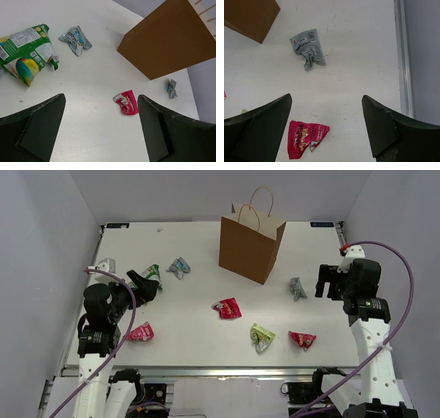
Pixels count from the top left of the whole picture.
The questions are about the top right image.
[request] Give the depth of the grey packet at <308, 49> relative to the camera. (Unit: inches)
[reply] 13
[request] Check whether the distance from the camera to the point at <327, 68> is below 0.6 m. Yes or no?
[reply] yes
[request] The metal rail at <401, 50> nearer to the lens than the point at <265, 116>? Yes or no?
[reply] no
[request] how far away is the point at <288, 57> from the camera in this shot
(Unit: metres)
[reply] 0.35
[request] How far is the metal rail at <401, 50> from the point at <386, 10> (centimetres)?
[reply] 12
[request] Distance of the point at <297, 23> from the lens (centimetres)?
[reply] 36
